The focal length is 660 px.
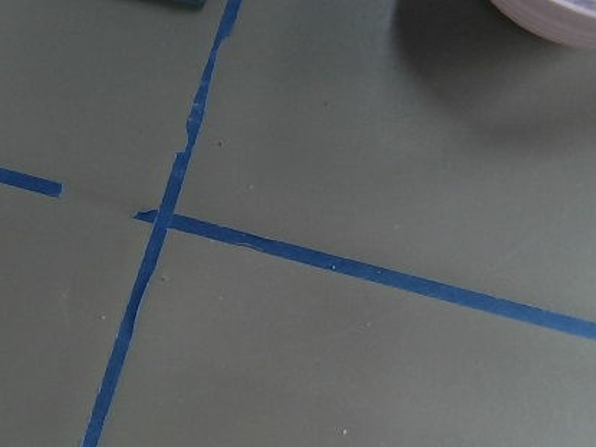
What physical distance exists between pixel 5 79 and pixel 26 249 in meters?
0.121

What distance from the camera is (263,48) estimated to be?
44.4 centimetres

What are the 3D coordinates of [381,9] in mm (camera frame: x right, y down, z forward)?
(55, -143, 447)

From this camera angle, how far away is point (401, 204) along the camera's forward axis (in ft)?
1.364

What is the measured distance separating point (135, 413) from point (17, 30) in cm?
27.4

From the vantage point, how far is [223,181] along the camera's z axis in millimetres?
424

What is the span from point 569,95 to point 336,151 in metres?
0.150

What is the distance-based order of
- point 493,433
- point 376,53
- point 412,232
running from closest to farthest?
1. point 493,433
2. point 412,232
3. point 376,53

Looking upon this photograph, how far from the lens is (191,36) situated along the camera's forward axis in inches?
17.64

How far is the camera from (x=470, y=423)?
1.265 feet

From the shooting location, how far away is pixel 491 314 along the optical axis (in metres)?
0.399

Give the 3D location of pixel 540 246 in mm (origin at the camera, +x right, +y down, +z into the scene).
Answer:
(146, 14, 407)

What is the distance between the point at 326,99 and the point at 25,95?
204 mm

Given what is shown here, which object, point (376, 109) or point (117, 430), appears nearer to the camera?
point (117, 430)

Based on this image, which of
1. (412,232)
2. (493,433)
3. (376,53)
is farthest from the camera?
(376,53)

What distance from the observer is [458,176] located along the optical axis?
0.419 meters

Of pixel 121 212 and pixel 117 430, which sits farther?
pixel 121 212

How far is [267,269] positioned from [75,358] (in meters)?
0.131

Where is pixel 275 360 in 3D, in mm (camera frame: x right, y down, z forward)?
(-14, 82, 398)

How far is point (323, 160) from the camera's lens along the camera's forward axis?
1.392ft

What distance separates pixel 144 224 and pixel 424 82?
20.2 centimetres

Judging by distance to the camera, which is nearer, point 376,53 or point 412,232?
point 412,232

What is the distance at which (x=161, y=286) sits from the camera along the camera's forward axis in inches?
16.17
